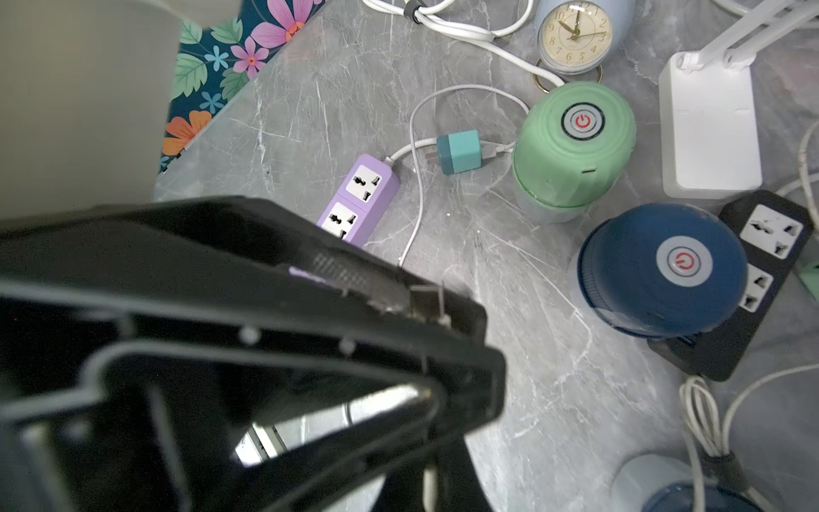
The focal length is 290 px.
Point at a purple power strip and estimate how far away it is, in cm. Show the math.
Location: (358, 199)
Edges: (339, 186), (383, 213)
Apparent span = √((383 - 339)² + (213 - 186)²) = 52 px
Real span ≈ 5.8 cm
Distance = focal length × real span / apparent span = 290 × 5.8 / 52 = 32.3 cm
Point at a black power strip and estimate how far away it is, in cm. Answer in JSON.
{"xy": [762, 275], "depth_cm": 23.4}
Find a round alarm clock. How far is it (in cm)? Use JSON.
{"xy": [574, 33], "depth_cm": 27.3}
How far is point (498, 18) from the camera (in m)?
0.375
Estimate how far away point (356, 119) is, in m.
0.389
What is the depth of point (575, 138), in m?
0.207
